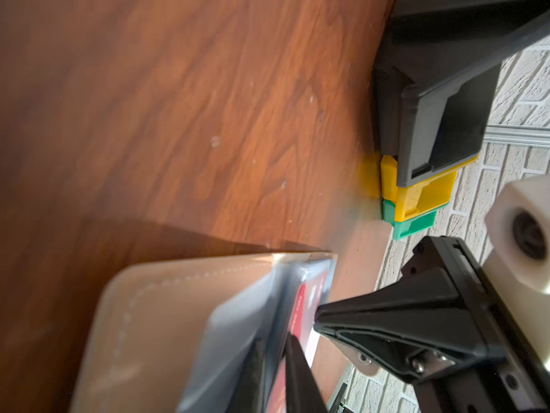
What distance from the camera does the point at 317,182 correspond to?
0.119 meters

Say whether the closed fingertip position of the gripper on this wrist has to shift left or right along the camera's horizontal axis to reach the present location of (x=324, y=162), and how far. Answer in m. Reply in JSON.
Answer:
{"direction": "right", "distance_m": 0.024}

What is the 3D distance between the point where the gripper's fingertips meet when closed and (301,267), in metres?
0.033

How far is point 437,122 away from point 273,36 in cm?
14.0

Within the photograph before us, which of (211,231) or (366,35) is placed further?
(366,35)

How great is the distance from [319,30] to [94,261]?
98 mm

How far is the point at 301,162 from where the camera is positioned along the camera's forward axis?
0.325ft

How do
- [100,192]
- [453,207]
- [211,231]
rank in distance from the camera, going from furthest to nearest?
[453,207], [211,231], [100,192]

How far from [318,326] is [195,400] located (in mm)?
96

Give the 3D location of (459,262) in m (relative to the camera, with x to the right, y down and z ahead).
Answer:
(0.121, 0.034, 0.149)

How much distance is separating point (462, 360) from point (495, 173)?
0.852 meters

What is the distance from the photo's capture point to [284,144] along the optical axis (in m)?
0.085

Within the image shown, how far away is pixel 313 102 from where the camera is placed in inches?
3.78

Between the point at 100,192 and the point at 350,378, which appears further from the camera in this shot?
the point at 350,378

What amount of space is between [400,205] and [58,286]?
0.307 metres

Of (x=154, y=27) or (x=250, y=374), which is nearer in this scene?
(x=154, y=27)

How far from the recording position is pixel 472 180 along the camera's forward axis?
73.2cm

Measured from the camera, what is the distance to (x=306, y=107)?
0.092 meters

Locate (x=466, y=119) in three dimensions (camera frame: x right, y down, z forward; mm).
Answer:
(175, -73, 209)

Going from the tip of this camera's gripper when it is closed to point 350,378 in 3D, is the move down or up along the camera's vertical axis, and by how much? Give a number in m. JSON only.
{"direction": "down", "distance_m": 0.482}

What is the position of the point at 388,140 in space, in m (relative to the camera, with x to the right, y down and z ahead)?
(0.094, -0.051, 0.192)

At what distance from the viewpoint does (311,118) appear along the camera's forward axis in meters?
0.098

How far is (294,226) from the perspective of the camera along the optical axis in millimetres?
107

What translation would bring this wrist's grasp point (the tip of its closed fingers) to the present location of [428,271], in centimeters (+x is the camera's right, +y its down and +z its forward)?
(9.8, -1.3, 5.2)

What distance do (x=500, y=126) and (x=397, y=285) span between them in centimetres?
87.8

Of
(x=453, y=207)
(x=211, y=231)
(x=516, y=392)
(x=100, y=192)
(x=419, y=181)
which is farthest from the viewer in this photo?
(x=453, y=207)

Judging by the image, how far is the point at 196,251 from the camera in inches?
2.37
